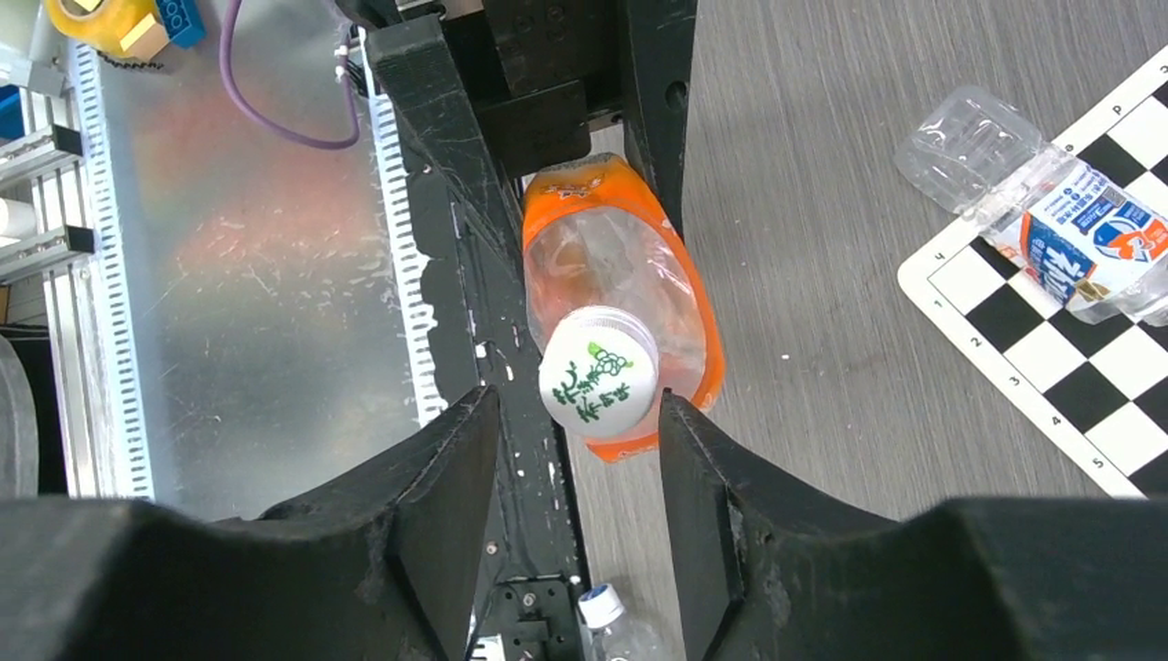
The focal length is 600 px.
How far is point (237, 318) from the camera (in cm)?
61.3
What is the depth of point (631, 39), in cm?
17.4
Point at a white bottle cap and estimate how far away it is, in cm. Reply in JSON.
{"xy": [598, 368], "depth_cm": 14.5}
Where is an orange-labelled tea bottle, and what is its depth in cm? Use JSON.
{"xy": [577, 212], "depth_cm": 19.1}
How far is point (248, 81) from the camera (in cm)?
61.6
